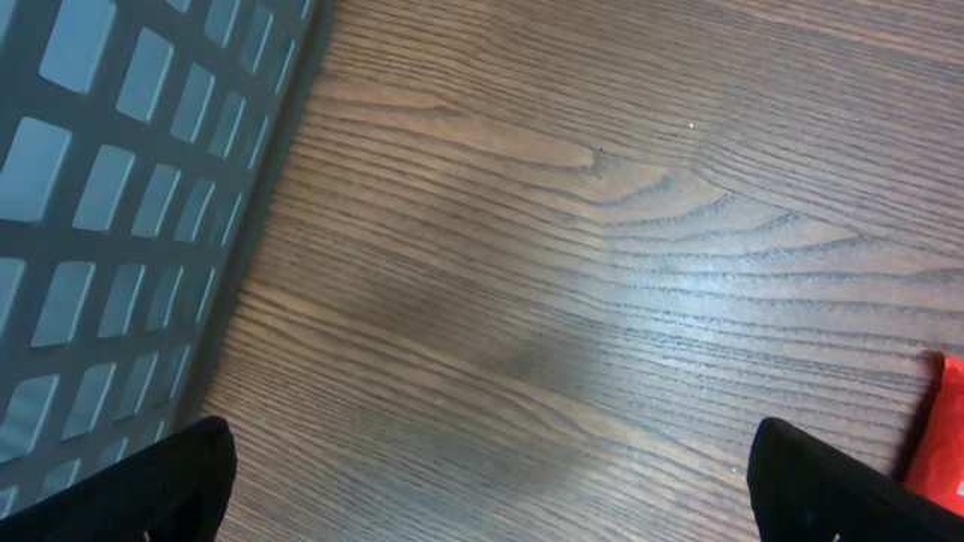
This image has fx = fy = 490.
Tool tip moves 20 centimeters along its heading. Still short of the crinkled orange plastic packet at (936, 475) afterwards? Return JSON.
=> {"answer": false}
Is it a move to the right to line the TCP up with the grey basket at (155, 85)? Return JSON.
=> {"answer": false}
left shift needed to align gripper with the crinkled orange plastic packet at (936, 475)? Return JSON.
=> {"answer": false}
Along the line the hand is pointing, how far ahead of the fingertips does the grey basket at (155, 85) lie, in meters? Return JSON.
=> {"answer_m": 0.085}
